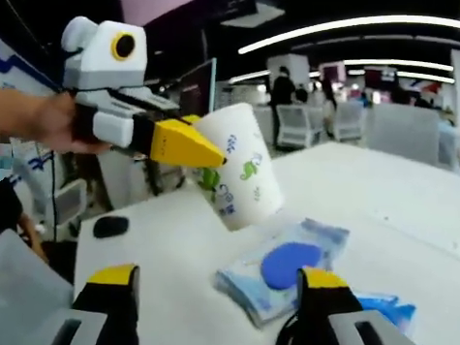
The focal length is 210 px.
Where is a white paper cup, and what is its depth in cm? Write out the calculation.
Pixel: (240, 190)
Opposite edges: (211, 113), (252, 224)
Size in the image = sqrt((252 - 211)**2 + (224 - 113)**2) = 118 px
True size ~ 8.6 cm
Distance = focal length * true size / size in the image = 210 * 8.6 / 118 = 15.3 cm
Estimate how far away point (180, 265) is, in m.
0.33
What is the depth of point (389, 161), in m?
0.61
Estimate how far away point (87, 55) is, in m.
0.12
